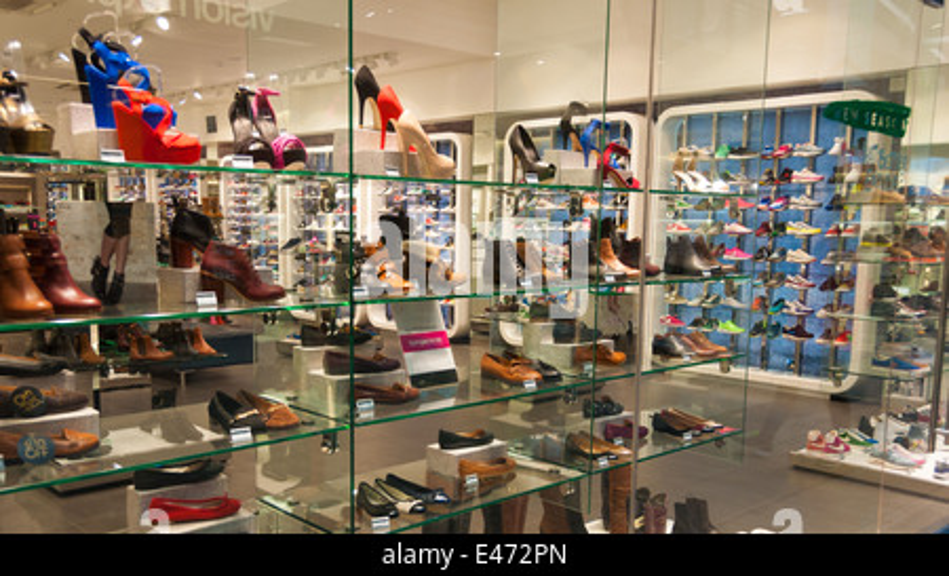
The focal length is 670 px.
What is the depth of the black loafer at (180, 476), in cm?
237.1
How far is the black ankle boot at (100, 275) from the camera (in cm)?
206.6
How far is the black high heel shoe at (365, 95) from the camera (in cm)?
271.9
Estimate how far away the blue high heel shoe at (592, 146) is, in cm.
339.5
